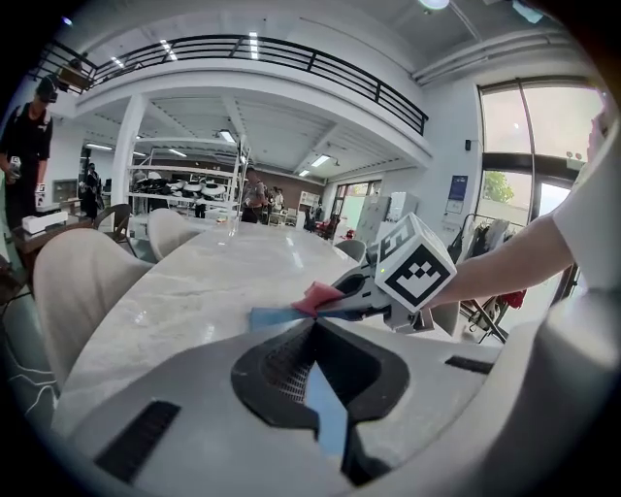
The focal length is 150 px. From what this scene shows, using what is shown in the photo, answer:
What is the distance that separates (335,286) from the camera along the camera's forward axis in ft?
0.806

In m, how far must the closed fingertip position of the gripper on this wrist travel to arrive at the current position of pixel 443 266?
0.127

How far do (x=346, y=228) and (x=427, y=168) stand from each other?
9.152 feet

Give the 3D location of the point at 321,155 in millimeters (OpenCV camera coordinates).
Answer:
(259, -2436, 3518)

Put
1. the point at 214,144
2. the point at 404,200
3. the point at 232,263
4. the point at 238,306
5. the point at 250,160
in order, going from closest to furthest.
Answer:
the point at 238,306
the point at 232,263
the point at 214,144
the point at 404,200
the point at 250,160

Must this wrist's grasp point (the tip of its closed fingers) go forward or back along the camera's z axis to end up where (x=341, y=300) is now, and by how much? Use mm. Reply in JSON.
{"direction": "forward", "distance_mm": 98}

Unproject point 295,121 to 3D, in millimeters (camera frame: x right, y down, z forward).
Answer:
(-346, -2652, 2525)

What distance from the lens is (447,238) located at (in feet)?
6.515

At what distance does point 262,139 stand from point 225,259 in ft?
14.798

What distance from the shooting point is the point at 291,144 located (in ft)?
11.775

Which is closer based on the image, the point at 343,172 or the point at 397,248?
the point at 397,248

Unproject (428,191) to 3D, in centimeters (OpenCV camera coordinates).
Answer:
(231.7, -111.1, 236.5)

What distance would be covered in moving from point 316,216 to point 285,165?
2.317 meters

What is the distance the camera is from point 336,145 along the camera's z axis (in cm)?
319.9

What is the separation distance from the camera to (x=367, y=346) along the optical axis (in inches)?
2.58

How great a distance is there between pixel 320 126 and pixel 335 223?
2950mm

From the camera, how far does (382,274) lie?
5.36 inches

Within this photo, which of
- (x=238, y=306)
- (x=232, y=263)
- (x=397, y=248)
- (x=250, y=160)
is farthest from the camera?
(x=250, y=160)

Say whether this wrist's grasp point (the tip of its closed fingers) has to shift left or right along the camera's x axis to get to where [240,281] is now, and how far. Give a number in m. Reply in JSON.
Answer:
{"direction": "left", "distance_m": 0.174}

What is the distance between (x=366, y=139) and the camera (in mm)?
2619

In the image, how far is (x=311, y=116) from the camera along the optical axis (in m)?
2.270

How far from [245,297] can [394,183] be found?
13.176ft

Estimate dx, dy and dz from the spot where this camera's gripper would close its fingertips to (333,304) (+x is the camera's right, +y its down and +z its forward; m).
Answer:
(0.024, 0.033, 0.102)

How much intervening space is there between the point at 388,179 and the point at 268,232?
3790 mm

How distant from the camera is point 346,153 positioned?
3.522 metres

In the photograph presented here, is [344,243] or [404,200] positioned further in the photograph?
[404,200]

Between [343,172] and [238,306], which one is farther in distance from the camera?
[343,172]
